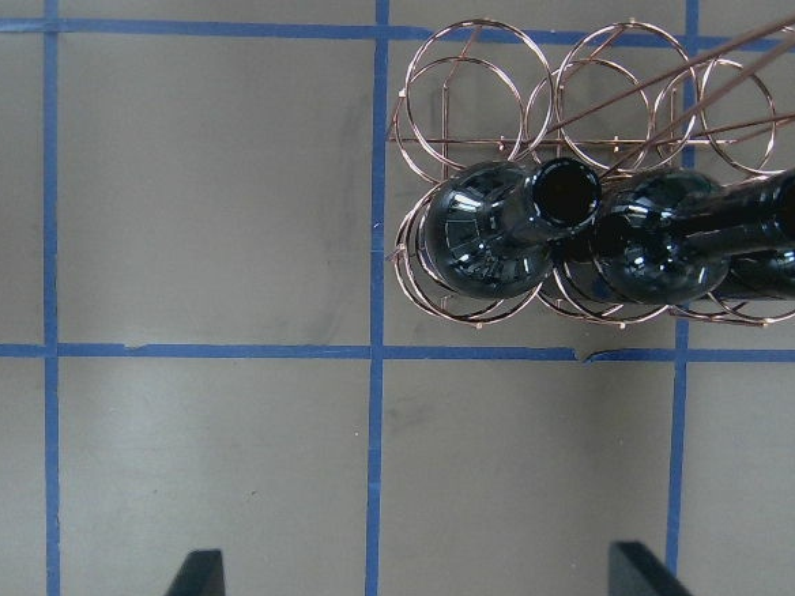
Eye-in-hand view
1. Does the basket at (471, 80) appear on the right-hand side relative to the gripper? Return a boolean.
true
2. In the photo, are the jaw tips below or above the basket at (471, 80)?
below
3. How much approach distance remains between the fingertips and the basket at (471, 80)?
33.4 centimetres
